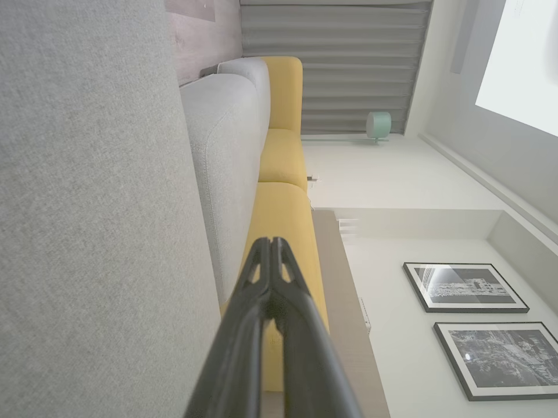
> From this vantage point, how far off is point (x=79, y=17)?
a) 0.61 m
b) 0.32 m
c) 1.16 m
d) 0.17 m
d) 0.17 m
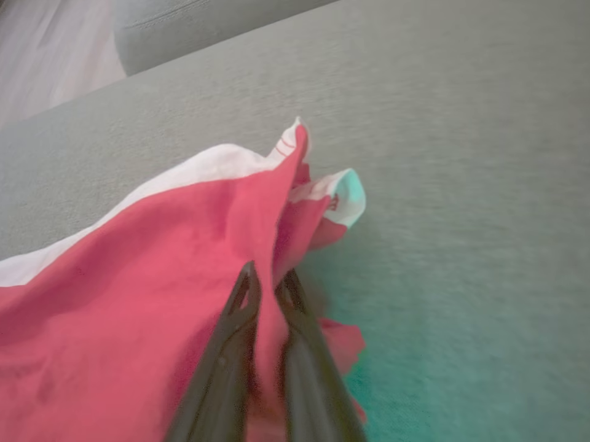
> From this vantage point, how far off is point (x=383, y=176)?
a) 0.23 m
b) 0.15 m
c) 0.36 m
b) 0.15 m
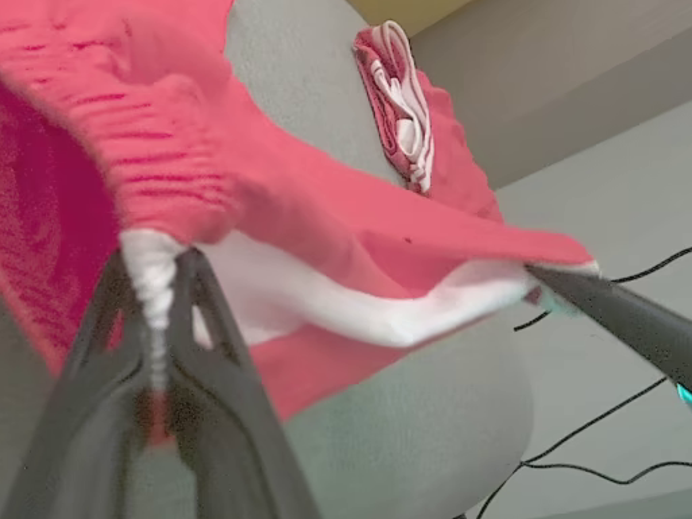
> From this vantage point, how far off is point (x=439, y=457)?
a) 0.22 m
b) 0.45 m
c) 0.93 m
b) 0.45 m
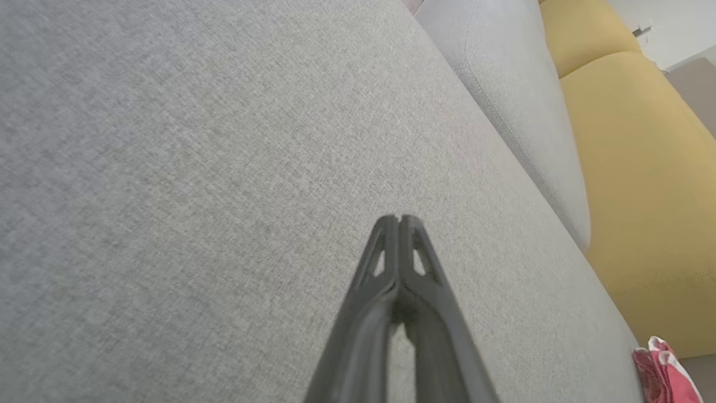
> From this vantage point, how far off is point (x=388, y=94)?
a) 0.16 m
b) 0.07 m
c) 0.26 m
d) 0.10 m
c) 0.26 m
